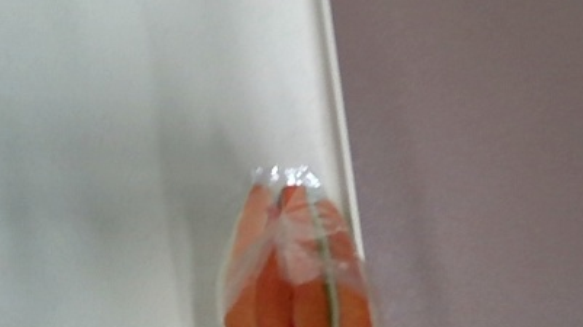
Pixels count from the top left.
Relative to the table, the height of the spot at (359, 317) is 90 mm.
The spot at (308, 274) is 84 mm above the table.
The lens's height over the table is 263 mm.
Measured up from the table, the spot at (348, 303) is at 89 mm.
